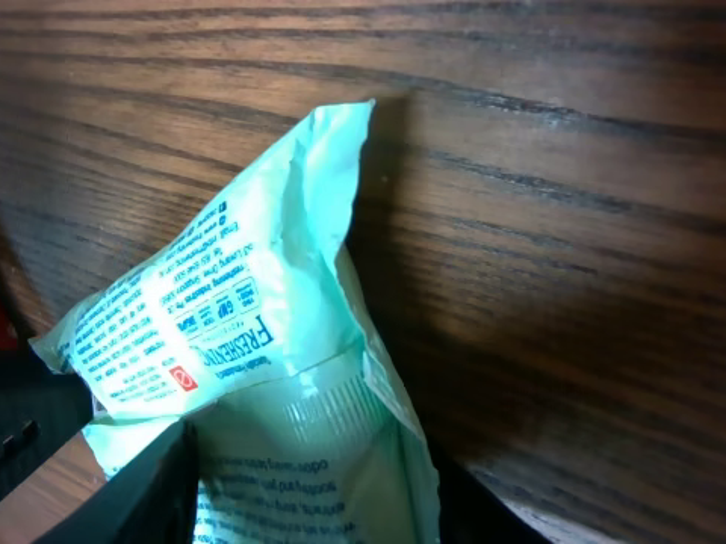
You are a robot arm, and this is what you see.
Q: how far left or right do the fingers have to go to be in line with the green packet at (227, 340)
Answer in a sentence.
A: The arm's lateral step to align the jaws with the green packet at (227, 340) is 1.3 cm to the left.
